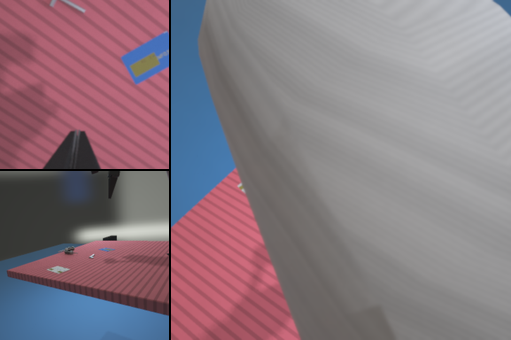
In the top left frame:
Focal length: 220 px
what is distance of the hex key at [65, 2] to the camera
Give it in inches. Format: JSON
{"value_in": 13.5}

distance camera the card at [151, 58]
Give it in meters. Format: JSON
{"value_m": 0.359}

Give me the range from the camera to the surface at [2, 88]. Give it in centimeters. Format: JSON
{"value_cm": 38.3}

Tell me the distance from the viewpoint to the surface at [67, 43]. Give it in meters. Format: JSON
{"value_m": 0.361}

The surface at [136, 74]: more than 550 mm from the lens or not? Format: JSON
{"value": false}

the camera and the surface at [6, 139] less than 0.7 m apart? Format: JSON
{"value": true}

